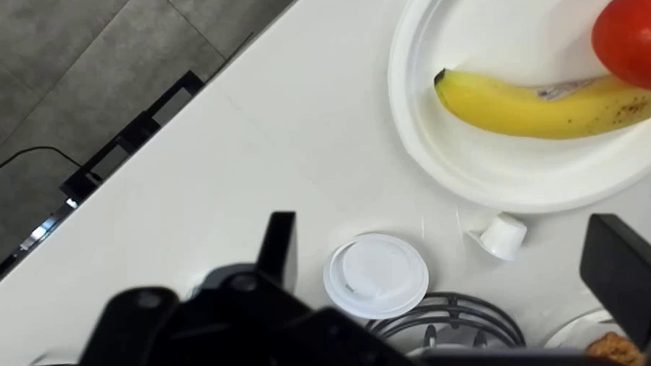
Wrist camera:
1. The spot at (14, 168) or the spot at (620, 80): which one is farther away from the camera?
the spot at (14, 168)
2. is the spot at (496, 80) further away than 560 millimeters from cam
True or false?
false
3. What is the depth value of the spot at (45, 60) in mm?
1436 millimeters
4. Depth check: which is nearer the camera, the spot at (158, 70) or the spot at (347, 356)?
the spot at (347, 356)
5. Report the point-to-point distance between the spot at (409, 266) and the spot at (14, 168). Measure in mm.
1548 millimeters
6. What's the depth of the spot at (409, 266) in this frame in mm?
473 millimeters
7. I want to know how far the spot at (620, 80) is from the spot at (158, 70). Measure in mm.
1247 millimeters
